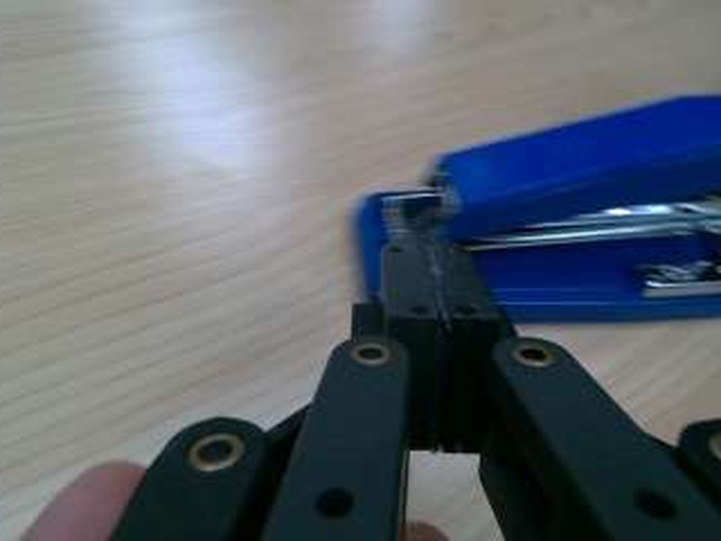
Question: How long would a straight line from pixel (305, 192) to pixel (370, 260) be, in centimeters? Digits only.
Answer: 4.7

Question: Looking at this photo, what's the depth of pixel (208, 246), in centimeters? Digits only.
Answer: 15.9

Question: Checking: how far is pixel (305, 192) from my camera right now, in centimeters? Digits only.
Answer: 18.0

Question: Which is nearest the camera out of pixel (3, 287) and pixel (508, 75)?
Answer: pixel (3, 287)

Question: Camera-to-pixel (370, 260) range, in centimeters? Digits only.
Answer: 14.8

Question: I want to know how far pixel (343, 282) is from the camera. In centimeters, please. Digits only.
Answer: 15.5

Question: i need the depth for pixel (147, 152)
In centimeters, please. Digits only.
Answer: 18.5

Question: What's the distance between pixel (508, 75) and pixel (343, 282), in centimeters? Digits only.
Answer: 16.8

